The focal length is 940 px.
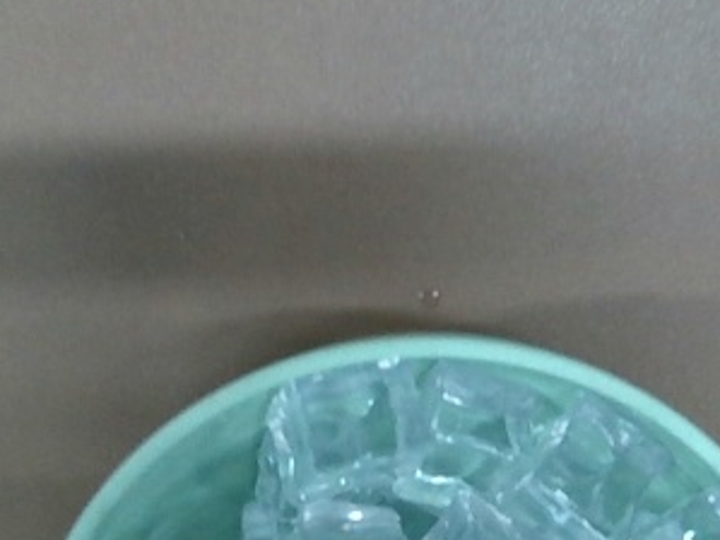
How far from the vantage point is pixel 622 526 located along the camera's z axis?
0.171 meters

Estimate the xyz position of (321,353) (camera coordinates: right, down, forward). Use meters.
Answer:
(-0.006, 0.015, 0.166)

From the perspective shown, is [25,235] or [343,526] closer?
[343,526]

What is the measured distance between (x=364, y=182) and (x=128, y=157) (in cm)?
4.9

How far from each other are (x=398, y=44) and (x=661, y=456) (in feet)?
0.309

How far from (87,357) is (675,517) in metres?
0.123

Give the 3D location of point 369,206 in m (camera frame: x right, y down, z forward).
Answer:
(0.002, -0.013, 0.193)

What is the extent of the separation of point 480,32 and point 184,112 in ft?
0.204

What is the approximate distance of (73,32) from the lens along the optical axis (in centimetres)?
19.2

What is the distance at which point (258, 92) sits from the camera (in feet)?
0.626

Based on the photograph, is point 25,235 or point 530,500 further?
point 25,235

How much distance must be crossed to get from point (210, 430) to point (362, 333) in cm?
4.2

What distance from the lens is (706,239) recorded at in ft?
0.616

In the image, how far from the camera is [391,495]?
179 mm

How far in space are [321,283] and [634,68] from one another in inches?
3.07

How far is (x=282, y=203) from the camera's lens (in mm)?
194

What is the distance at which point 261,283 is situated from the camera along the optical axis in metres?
0.198

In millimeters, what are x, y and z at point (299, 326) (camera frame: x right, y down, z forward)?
(-12, 12, 199)

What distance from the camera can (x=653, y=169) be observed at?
18.6 cm

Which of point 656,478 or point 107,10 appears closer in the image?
point 656,478

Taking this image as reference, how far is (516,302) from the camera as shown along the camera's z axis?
0.194 m
